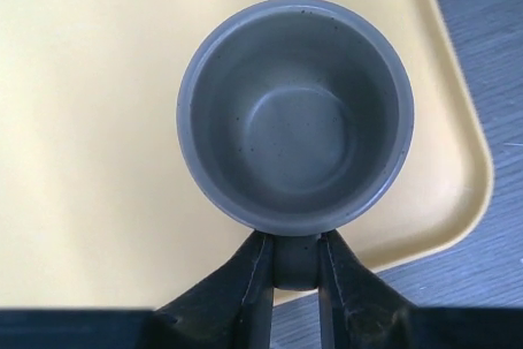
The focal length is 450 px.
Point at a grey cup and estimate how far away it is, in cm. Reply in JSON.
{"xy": [294, 107], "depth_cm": 15.5}
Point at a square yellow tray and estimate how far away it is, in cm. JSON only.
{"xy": [81, 5], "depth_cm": 21.4}
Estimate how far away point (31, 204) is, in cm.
21.1
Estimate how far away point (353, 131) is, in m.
0.152
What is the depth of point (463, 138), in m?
0.203
